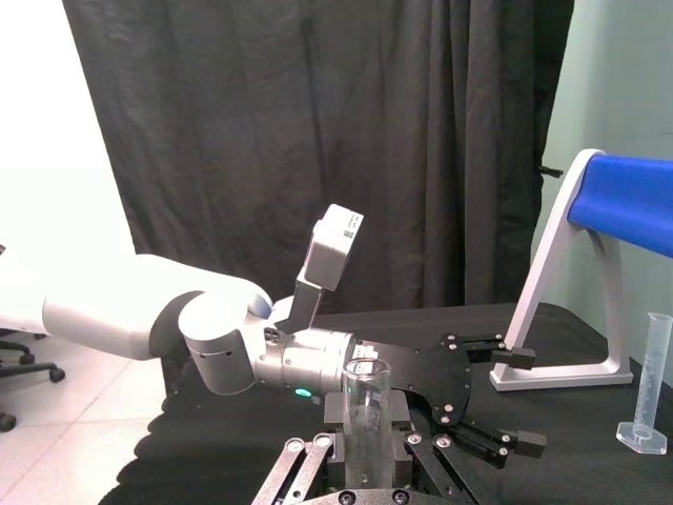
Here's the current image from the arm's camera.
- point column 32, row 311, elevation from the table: 0.168 meters
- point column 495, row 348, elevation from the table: 0.128 meters
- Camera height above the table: 0.317 meters
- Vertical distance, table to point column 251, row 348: 0.142 meters
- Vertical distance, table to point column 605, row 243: 0.178 meters
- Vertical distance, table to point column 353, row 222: 0.255 meters
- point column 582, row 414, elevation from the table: 0.000 meters
